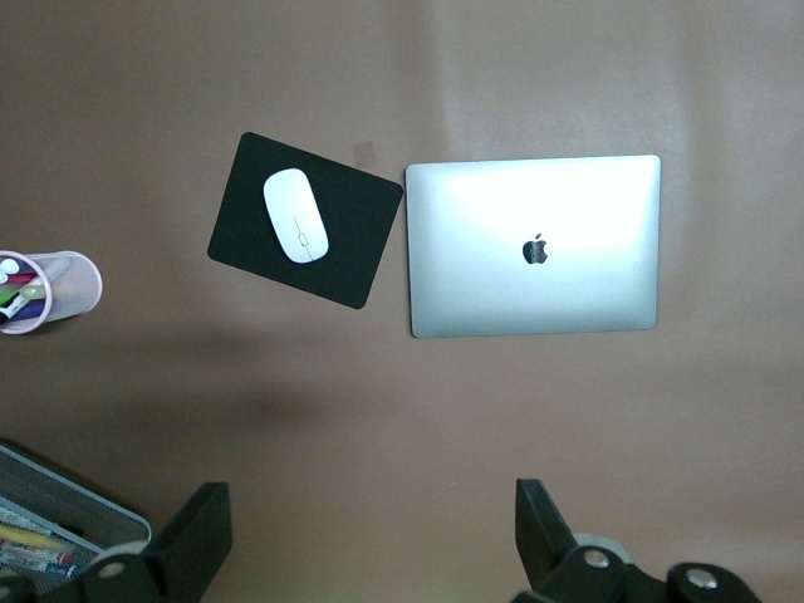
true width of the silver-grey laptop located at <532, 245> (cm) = 20.9
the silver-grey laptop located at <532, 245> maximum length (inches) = 11.9
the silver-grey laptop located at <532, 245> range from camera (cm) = 58.8
